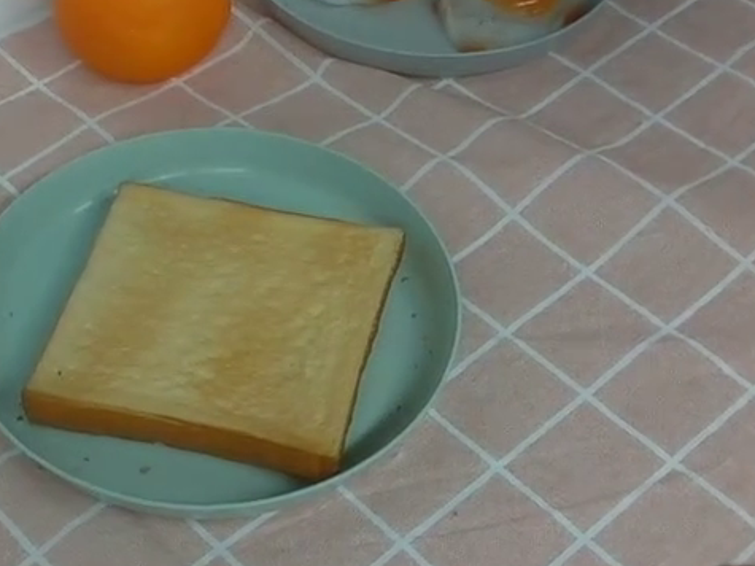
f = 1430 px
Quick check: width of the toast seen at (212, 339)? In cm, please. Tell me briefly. I'd estimate 11.8 centimetres.
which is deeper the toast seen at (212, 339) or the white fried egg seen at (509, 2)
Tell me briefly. The white fried egg.
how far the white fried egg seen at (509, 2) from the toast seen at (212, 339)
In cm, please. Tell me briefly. Just about 26.0 centimetres.
